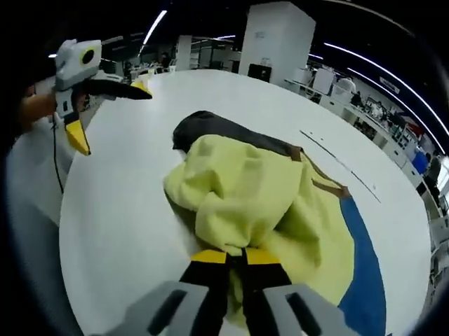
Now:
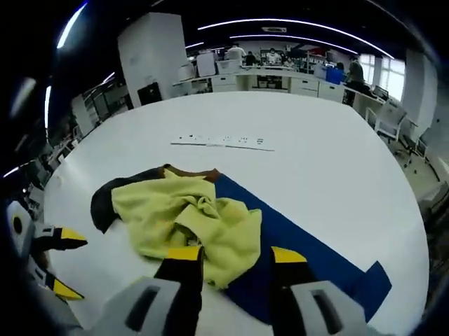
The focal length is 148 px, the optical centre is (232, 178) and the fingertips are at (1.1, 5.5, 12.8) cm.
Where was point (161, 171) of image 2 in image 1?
[295, 151]
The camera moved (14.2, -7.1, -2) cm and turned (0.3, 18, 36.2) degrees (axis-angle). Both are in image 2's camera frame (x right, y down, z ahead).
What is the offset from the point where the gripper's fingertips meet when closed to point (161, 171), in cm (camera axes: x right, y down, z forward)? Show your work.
In image 1: (295, 151)
Lens distortion: too large to triangulate
Estimated depth ≈ 29.8 cm
Right of the camera ≈ -15.7 cm
Down from the camera ≈ -1.7 cm
Offset = (right, down, depth) - fingertips = (-15.7, -1.7, 29.8) - (1.1, 5.5, 12.8) = (-16.8, -7.2, 17.0) cm
Is that point where the fingertips would close? no
